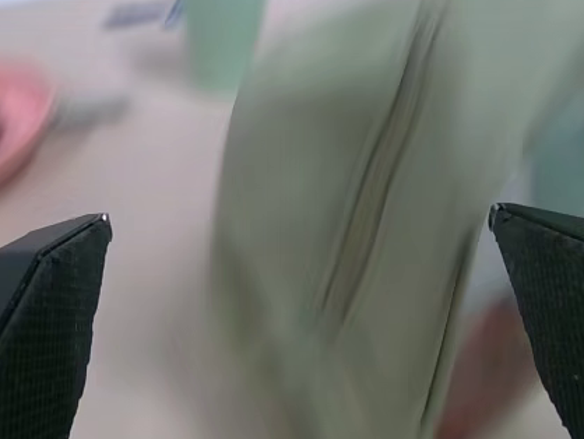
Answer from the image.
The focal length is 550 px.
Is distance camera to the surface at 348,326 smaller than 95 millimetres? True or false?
False
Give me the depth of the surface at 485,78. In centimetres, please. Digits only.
10.7
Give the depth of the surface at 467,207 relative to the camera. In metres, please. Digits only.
0.118
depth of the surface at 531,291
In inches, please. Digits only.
3.8
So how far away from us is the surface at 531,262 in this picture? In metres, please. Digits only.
0.095
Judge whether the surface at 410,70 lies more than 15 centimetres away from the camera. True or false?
False
